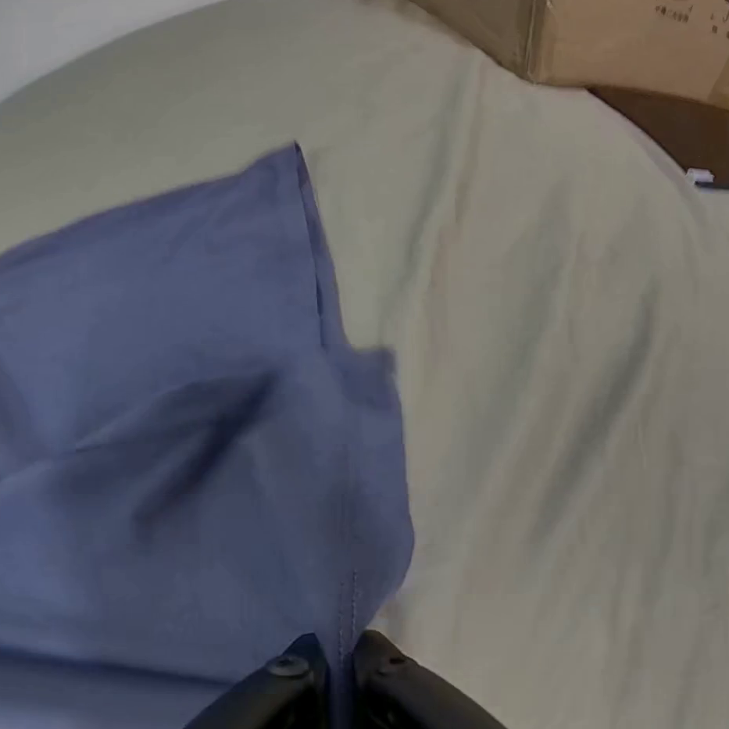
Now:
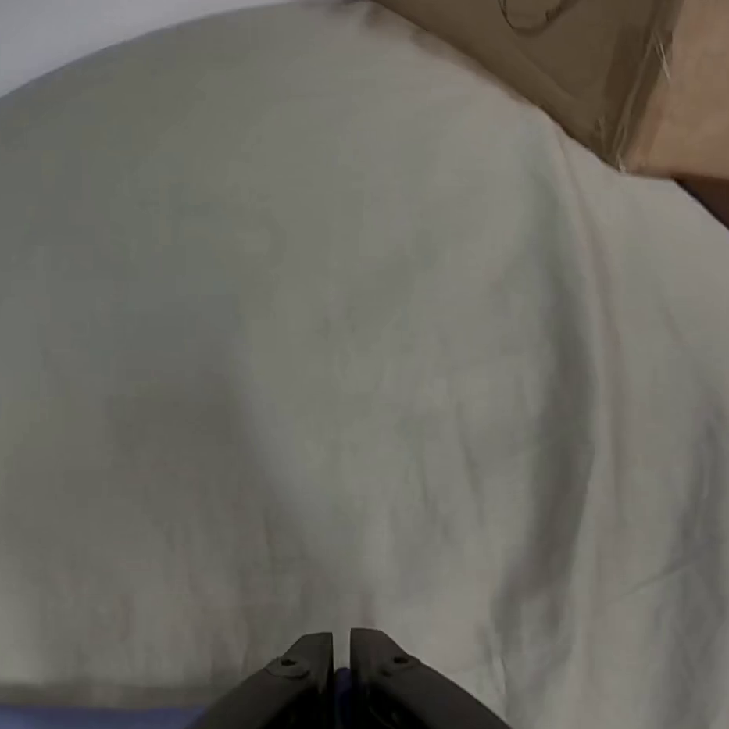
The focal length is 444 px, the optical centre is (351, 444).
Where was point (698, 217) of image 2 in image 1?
[592, 107]
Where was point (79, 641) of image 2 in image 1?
[153, 304]
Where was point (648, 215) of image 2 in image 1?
[541, 105]
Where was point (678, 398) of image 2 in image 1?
[529, 187]
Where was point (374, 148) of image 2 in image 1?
[348, 81]
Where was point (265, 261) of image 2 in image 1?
[275, 139]
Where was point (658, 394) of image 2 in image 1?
[512, 185]
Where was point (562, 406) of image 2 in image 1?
[439, 187]
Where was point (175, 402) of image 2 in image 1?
[222, 199]
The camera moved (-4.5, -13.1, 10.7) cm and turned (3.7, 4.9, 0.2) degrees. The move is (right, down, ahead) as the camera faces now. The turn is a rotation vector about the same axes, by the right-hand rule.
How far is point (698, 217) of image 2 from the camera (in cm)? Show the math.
Match in image 1: (592, 107)
Lens distortion: too large to triangulate
Depth by eye ≈ 21.2 cm
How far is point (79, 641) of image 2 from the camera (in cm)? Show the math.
Match in image 1: (153, 304)
Lens distortion: too large to triangulate
Depth by eye ≈ 12.0 cm
